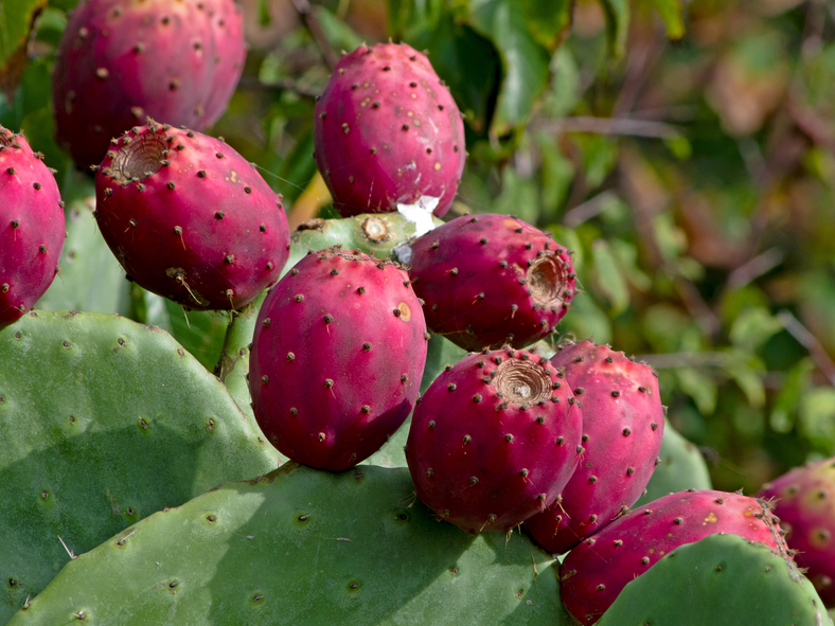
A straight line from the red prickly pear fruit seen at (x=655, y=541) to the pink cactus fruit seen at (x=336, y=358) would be 5.1in long.
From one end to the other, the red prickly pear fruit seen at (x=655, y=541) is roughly 3.0in.
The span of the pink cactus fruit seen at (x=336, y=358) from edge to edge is 2.3in.
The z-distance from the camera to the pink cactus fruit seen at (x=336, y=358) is 19.3in.
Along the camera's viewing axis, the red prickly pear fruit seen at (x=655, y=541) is 20.2in out.
